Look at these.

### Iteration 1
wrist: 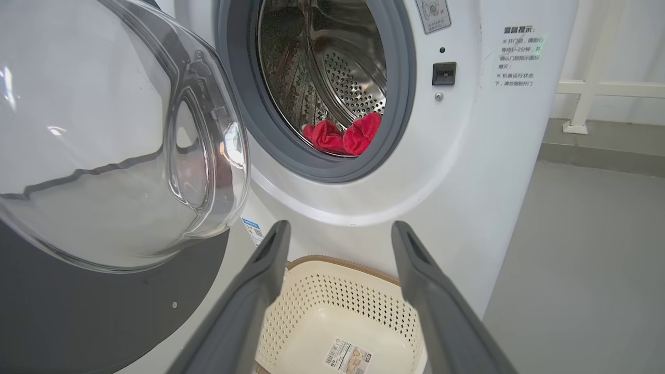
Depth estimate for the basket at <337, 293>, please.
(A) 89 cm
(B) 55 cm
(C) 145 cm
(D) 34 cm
(B) 55 cm

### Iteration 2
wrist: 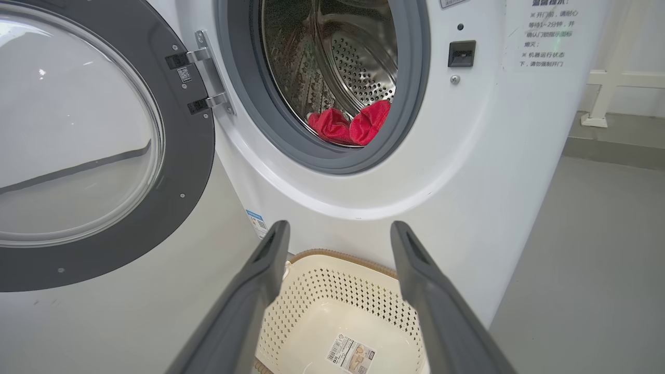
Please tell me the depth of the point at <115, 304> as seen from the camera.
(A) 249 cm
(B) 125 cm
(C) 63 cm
(C) 63 cm

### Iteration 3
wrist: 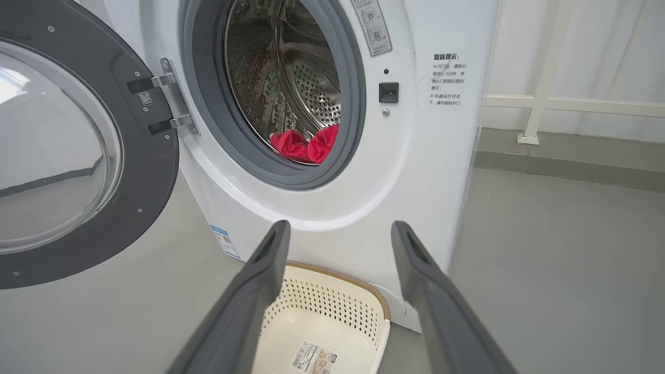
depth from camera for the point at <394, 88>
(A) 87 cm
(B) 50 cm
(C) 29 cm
(C) 29 cm
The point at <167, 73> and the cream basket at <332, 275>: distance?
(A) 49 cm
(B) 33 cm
(A) 49 cm
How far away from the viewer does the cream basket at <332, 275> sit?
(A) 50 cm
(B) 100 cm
(A) 50 cm
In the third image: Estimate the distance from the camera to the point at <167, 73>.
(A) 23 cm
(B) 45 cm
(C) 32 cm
(B) 45 cm
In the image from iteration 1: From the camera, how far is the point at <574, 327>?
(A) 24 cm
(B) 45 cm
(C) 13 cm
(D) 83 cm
(B) 45 cm
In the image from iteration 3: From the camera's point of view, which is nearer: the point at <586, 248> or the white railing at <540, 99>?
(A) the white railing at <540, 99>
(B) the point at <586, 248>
(B) the point at <586, 248>
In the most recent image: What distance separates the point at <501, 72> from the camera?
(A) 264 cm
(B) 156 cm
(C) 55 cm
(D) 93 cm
(D) 93 cm
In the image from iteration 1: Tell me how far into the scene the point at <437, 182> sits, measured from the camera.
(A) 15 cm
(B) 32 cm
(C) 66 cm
(B) 32 cm
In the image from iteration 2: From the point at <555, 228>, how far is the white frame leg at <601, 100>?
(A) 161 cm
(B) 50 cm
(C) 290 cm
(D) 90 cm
(B) 50 cm
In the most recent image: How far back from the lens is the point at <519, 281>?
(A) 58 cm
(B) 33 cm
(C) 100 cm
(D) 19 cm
(A) 58 cm
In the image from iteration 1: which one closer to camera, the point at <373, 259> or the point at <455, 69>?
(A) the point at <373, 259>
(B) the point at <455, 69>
(B) the point at <455, 69>
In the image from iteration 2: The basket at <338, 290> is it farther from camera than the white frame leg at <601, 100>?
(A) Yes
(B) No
(B) No
